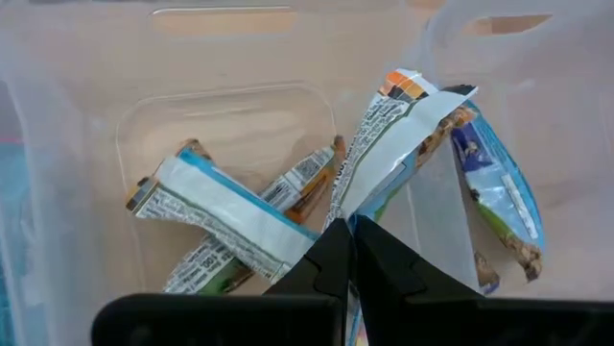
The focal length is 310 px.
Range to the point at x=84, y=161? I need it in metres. I'd estimate 0.152 metres.
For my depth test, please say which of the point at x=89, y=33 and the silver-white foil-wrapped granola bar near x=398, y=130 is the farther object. That would be the point at x=89, y=33.
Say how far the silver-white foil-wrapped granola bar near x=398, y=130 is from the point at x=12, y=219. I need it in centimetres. Straight line: 17.4 centimetres.
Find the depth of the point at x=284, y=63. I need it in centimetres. About 19.4 centimetres.
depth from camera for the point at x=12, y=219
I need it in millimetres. Estimated at 141 millimetres.
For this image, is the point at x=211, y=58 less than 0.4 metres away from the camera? Yes.
